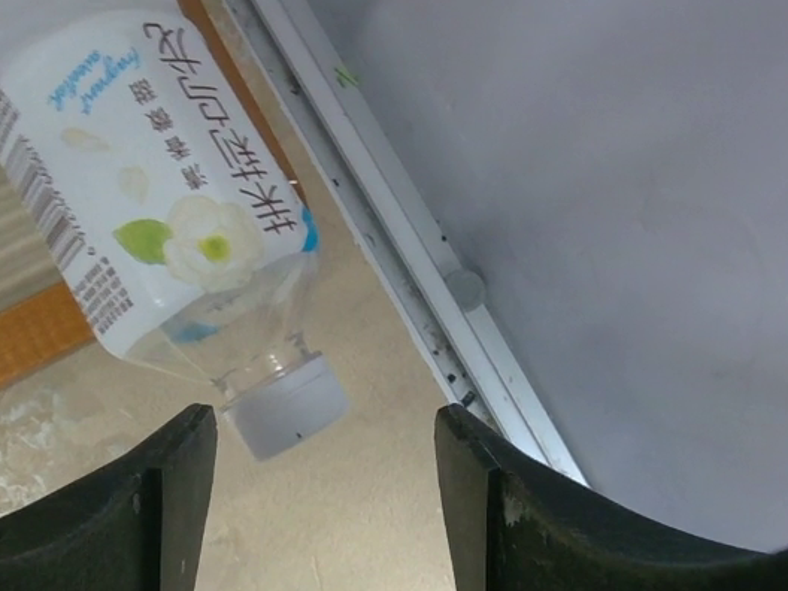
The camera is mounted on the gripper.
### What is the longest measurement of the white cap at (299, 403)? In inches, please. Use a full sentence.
The span of the white cap at (299, 403) along its longest direction is 1.1 in.

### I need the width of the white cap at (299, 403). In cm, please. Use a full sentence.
Width-wise, the white cap at (299, 403) comes in at 1.6 cm.

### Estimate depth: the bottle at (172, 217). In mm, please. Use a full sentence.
The bottle at (172, 217) lies at roughly 141 mm from the camera.

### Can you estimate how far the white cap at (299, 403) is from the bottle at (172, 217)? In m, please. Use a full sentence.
A string stretched from the bottle at (172, 217) to the white cap at (299, 403) would measure 0.052 m.

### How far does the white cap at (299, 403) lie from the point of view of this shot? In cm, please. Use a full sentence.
The estimated depth of the white cap at (299, 403) from the camera is 15.7 cm.

